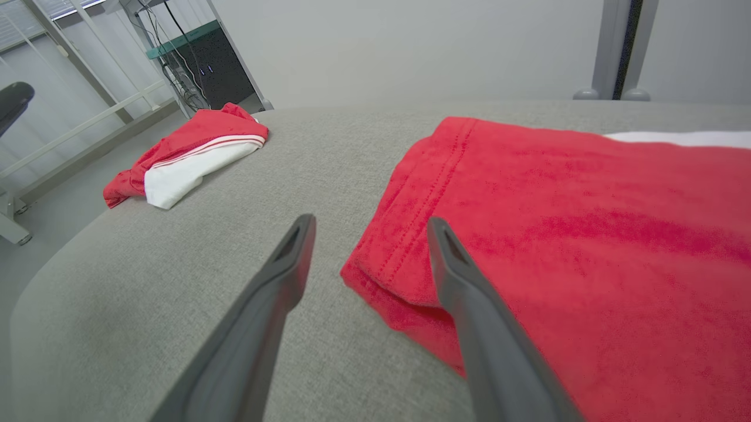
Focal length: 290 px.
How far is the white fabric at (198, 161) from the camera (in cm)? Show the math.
Physical size ≈ 13.1 cm
Edges: (146, 197), (237, 135)
Size in the image = √((237 − 146)² + (197 − 135)²) = 110 px
Depth = focal length × physical size ÷ size in the image = 290 × 13.1 ÷ 110 = 34.5 cm
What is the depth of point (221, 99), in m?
1.937
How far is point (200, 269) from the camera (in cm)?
23.1
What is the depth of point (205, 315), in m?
0.195
